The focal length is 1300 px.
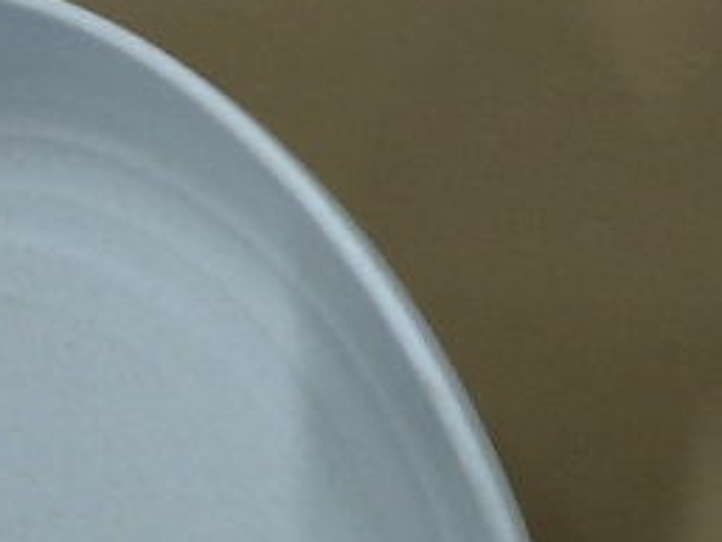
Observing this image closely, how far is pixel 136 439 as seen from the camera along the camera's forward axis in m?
0.20

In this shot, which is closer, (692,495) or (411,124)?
(692,495)

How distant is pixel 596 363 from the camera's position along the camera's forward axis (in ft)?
0.82

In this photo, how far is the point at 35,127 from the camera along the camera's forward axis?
7.99 inches

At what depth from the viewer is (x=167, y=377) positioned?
0.20 meters

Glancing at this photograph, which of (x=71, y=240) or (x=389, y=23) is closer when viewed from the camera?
(x=71, y=240)

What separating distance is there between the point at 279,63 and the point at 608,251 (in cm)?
8.5

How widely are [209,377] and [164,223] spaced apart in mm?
24

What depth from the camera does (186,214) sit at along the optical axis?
7.75 inches

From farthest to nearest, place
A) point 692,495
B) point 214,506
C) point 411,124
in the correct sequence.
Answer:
point 411,124
point 692,495
point 214,506

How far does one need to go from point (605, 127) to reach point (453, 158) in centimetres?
3.3

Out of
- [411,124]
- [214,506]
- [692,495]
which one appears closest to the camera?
[214,506]

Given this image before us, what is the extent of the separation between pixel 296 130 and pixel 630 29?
0.253 ft

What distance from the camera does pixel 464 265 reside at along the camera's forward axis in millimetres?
264

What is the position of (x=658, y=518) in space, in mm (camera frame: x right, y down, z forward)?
(56, 46, 244)

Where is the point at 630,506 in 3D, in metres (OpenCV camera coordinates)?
(0.051, 0.044, 0.247)

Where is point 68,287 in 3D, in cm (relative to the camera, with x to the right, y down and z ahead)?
(-4.5, 0.2, 20.6)

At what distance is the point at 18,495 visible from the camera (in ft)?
0.69

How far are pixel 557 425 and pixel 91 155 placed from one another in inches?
4.19

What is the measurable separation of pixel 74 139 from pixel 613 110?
0.11 meters

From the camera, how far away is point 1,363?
0.21 m

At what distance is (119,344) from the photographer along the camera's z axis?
202mm

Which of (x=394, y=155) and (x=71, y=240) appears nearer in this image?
(x=71, y=240)
